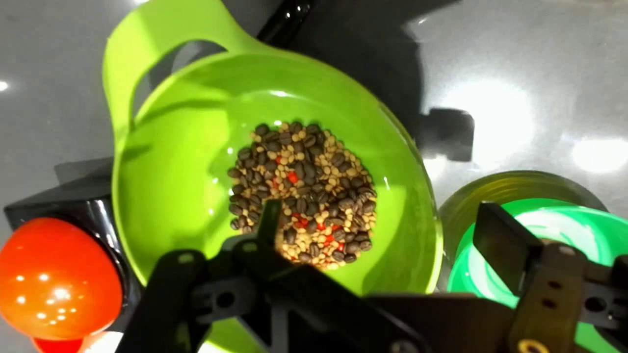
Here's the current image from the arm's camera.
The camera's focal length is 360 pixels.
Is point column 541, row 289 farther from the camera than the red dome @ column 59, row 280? no
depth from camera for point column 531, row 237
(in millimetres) 127 mm
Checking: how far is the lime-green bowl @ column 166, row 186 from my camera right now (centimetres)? 23.4 cm
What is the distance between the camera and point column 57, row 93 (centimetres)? 30.7 cm
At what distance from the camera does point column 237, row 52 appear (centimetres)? 17.4 cm
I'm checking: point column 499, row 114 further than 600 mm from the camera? no
